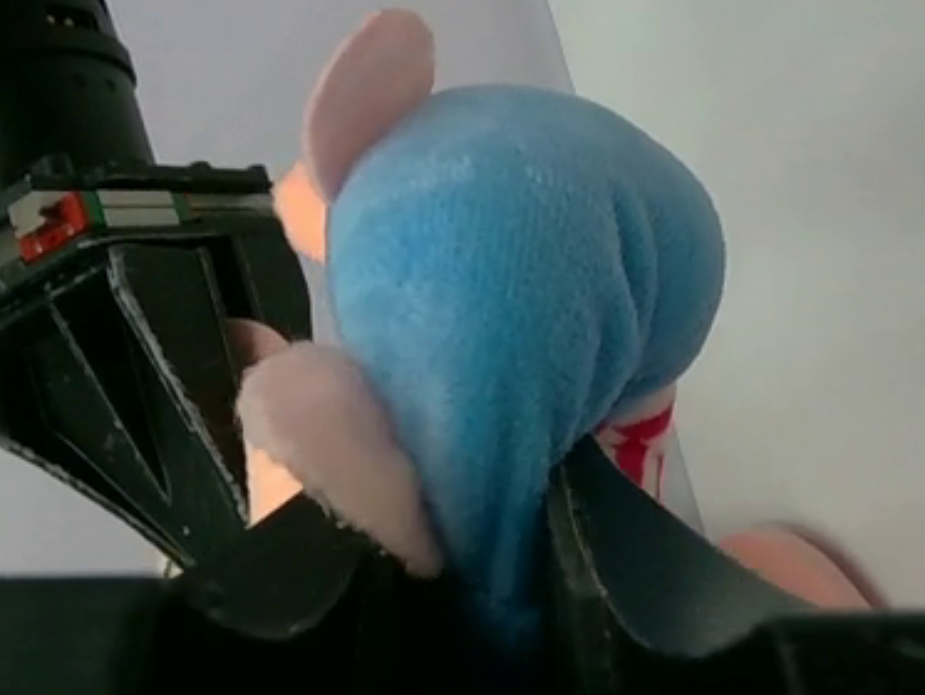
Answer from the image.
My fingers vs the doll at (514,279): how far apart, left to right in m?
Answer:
0.003 metres right, more or less.
